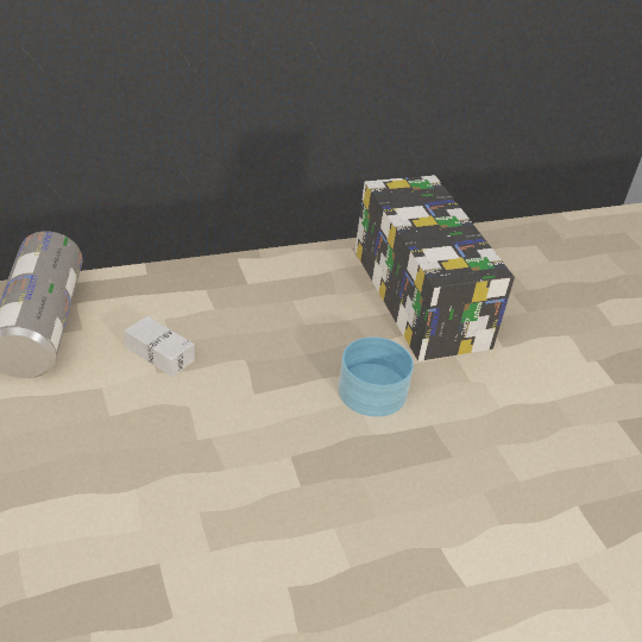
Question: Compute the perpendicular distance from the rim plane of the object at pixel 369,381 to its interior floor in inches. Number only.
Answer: 1.1

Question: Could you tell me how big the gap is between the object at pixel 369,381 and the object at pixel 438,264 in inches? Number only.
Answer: 1.1

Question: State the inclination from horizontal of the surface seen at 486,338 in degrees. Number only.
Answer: 90

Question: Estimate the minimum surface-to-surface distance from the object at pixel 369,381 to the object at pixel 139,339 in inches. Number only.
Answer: 4.8

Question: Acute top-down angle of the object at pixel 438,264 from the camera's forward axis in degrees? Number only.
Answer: 22

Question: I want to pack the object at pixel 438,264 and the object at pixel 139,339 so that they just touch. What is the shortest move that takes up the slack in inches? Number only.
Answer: 7.3

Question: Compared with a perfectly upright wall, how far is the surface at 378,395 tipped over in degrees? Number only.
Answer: 0

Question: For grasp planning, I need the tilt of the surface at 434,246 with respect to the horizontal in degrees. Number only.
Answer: 0

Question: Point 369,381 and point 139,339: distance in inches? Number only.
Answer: 7.4

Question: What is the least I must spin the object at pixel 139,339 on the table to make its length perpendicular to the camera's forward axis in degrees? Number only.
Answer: 36

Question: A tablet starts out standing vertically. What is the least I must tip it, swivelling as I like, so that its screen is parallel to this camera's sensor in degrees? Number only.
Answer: 40

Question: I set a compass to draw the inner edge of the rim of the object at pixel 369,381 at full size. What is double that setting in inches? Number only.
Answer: 2.1

